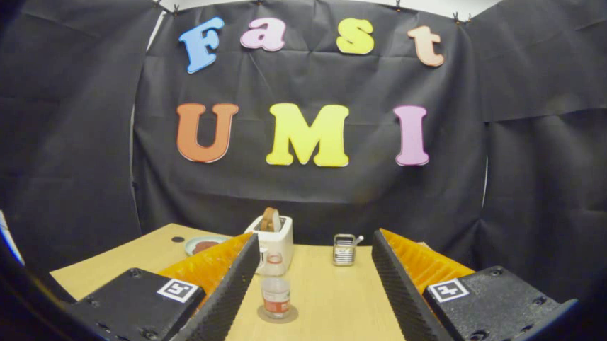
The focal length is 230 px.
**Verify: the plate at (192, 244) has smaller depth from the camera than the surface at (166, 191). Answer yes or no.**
Yes.

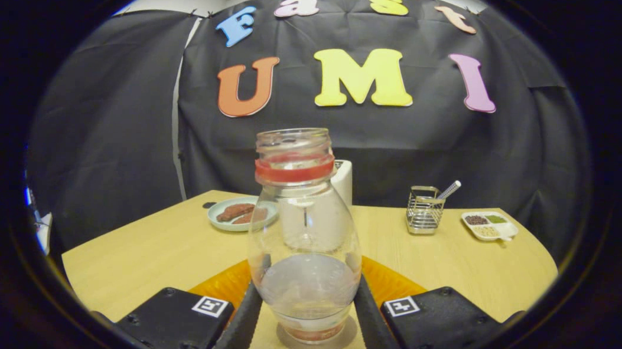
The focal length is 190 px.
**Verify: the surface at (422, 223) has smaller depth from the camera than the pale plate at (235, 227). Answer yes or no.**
Yes.

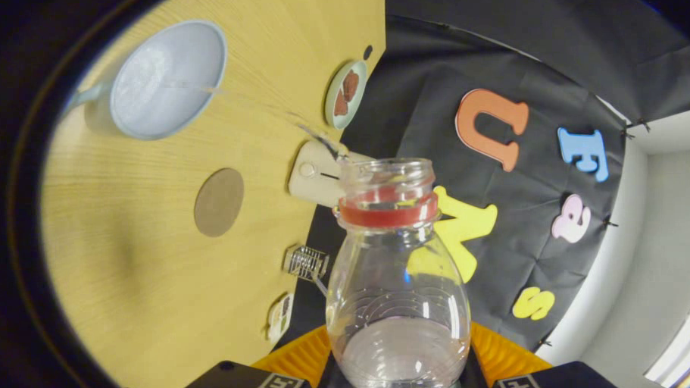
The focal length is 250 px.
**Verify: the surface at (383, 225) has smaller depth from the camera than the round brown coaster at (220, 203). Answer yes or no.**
Yes.

